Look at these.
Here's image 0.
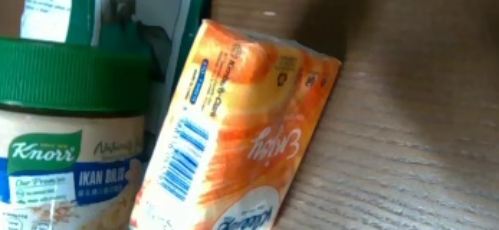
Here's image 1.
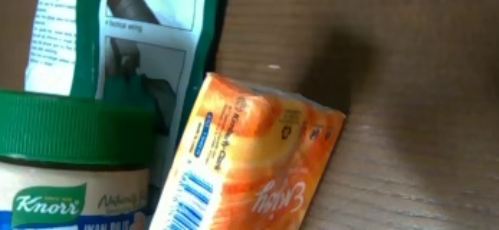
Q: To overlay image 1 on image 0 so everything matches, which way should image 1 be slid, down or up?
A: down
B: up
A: B: up
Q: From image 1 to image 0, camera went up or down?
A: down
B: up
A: A: down
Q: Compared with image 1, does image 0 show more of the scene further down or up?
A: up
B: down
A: B: down
